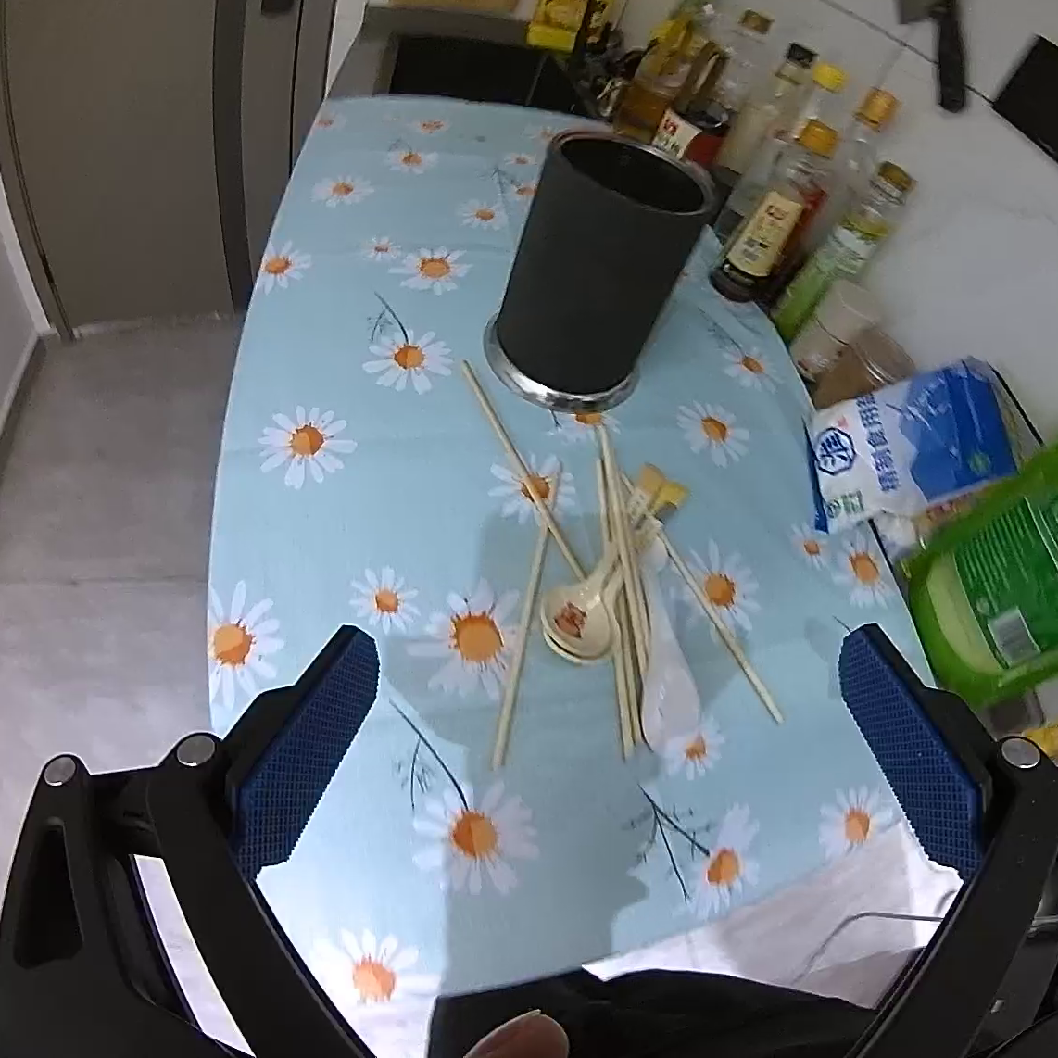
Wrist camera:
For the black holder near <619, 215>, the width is 9.8 centimeters.
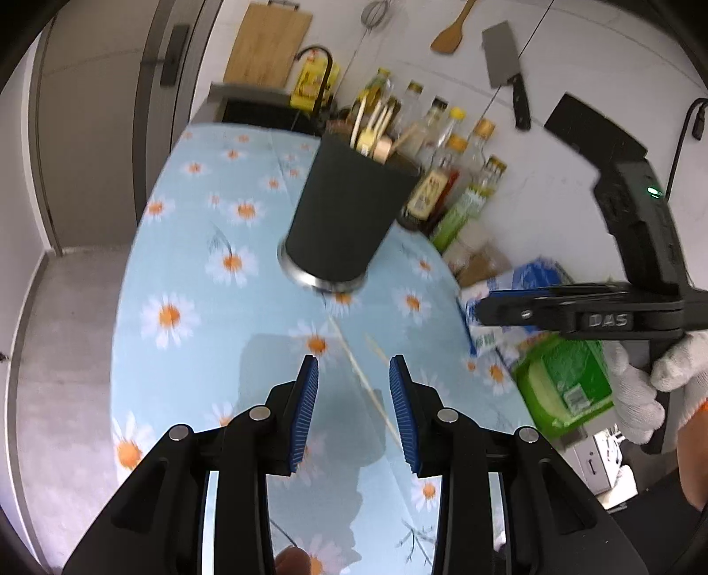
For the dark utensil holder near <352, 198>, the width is 9.7 centimeters.
